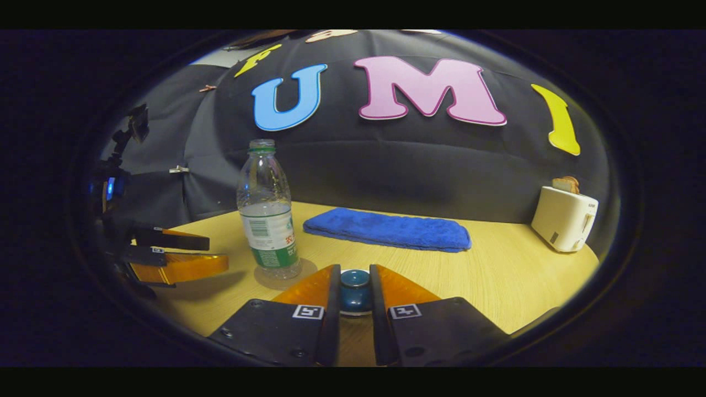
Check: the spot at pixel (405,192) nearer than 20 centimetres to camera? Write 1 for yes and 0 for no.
0
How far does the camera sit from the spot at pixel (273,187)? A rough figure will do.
17 centimetres.
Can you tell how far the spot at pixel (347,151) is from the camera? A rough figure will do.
49 centimetres.
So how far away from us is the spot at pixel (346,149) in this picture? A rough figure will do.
49 centimetres.
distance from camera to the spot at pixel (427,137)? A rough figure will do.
39 centimetres.
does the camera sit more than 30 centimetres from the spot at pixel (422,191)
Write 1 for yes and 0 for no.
1
